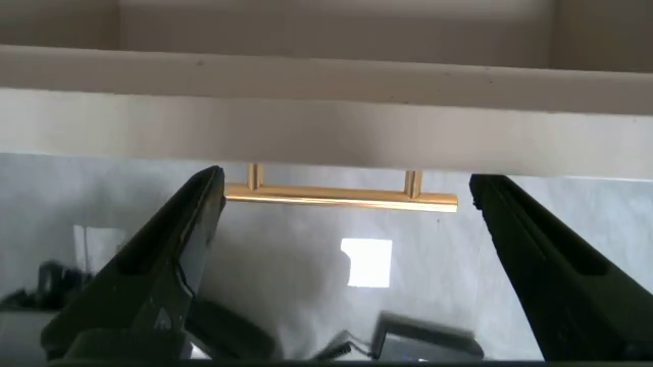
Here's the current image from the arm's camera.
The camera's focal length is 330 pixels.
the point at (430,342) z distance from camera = 0.69 m
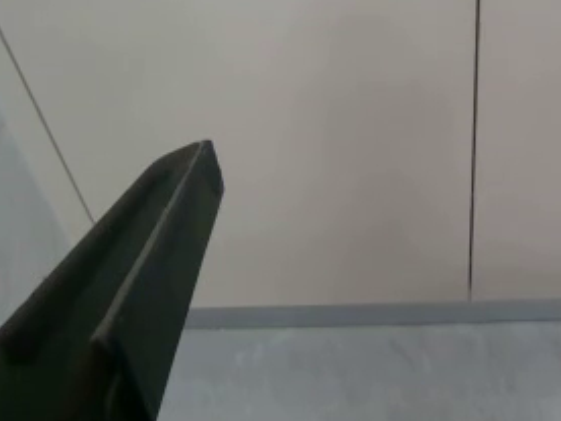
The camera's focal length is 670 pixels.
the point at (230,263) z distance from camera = 0.80 m
